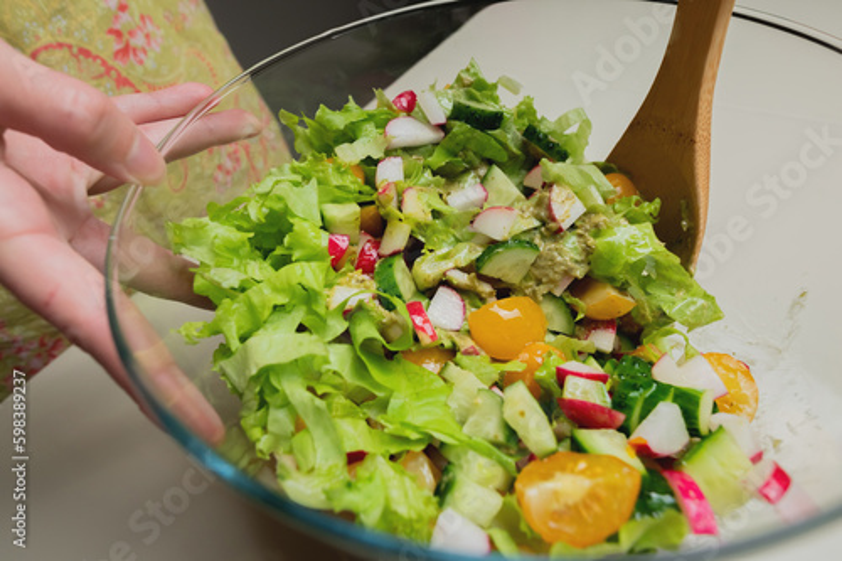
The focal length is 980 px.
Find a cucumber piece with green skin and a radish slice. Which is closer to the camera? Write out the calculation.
Cucumber piece with green skin: at (718, 470), depth ≈ 24.6 cm
Radish slice: at (689, 374), depth ≈ 27.4 cm
Comparison: 24.6 < 27.4
Closer: cucumber piece with green skin
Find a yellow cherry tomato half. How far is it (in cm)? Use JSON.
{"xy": [578, 496], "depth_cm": 22.6}
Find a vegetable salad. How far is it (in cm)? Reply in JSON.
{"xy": [472, 336], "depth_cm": 28.6}
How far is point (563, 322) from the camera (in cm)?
29.7
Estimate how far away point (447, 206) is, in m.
0.306
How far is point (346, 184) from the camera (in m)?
0.303
